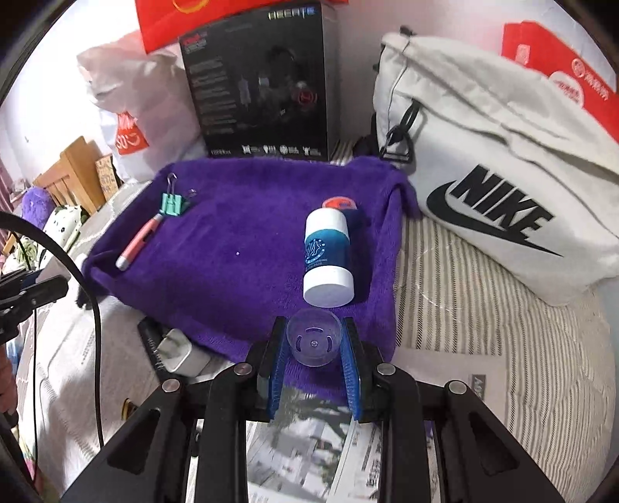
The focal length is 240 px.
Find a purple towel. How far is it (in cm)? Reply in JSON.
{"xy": [218, 269], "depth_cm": 20.8}
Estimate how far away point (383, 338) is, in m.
0.130
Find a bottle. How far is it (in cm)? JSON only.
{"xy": [327, 280], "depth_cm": 15.4}
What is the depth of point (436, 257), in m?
0.207
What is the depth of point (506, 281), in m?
0.184
